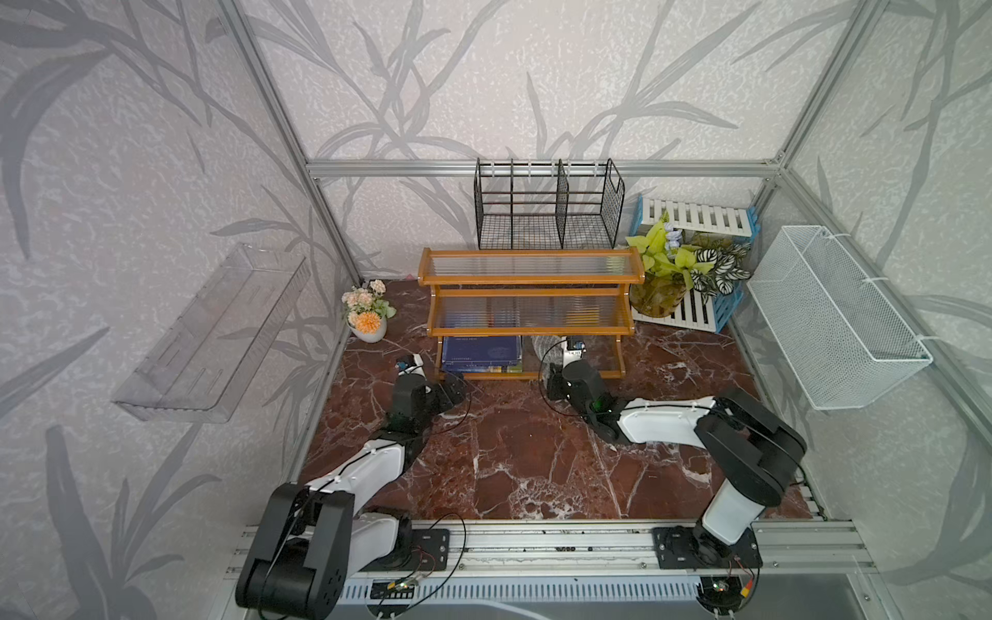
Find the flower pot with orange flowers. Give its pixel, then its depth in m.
(367, 314), 0.993 m
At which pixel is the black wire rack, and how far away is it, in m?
(520, 204), 1.063 m
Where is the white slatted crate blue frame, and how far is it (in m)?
(696, 222), 0.987 m
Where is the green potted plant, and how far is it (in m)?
(669, 269), 0.928 m
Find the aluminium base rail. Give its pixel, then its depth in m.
(816, 544), 0.771 m
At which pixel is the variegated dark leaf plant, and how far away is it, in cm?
(725, 256), 91.3 cm
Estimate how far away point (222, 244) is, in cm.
72.5
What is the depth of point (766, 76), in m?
0.83
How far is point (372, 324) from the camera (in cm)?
98.6
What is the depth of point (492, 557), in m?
0.75
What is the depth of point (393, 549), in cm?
63.6
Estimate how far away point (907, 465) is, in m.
0.68
